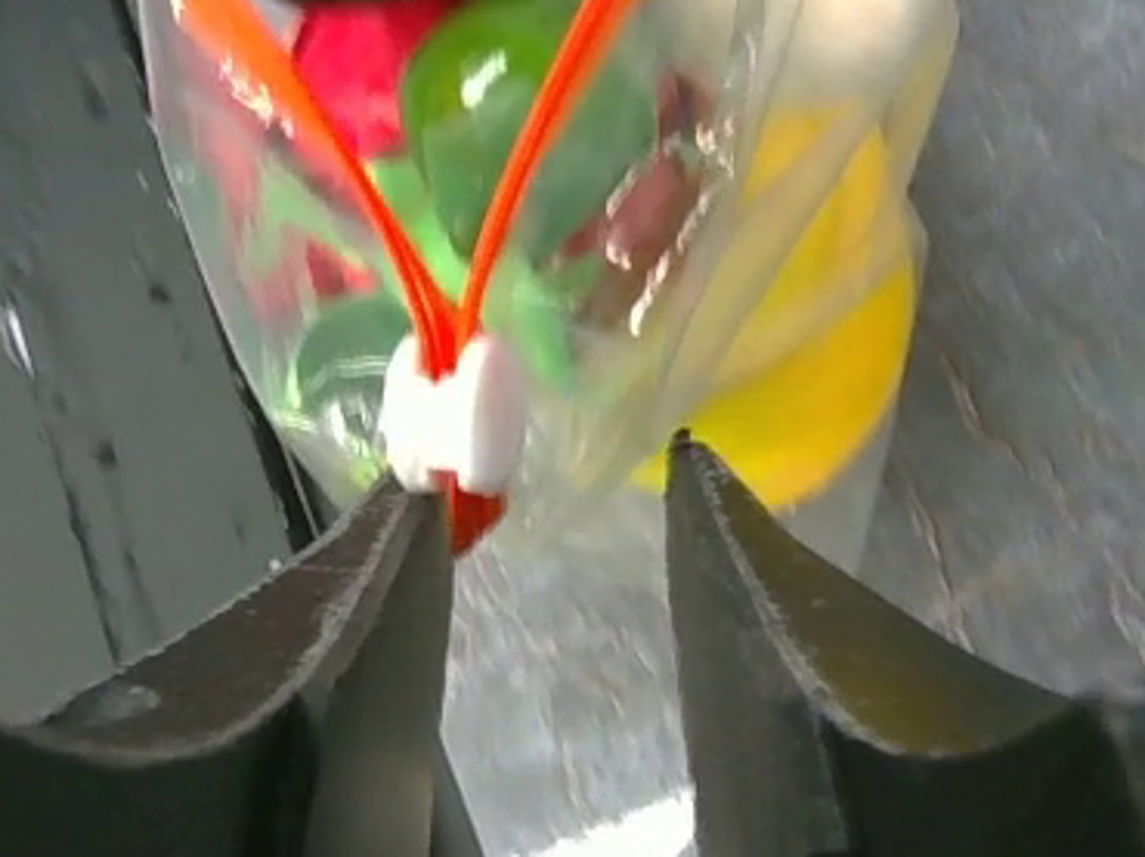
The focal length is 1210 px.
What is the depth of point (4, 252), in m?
0.384
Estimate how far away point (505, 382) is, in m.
0.125
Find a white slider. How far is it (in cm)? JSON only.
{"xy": [453, 428], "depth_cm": 12.1}
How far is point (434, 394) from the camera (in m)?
0.122
